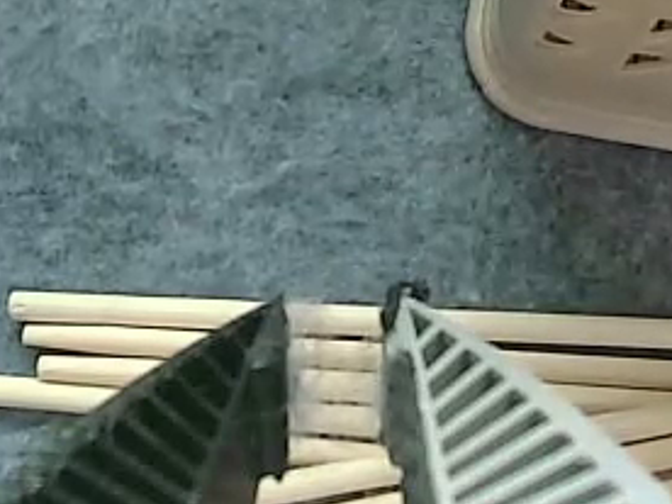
What distance is the spot at x=376, y=271 from the camera at? No need to be exact. Tell me briefly.
Answer: The camera is 216 millimeters from the spot at x=376, y=271.
What distance is the spot at x=417, y=35 from the camera at? No need to be exact. Tell me briefly.
Answer: The camera is 227 millimeters from the spot at x=417, y=35.
What distance is the spot at x=203, y=200 from the camera at? No need to be exact. Tell me briefly.
Answer: The camera is 218 millimeters from the spot at x=203, y=200.
What distance is the spot at x=154, y=398 from the camera at? No need to be exact. Tell me briefly.
Answer: The camera is 117 millimeters from the spot at x=154, y=398.
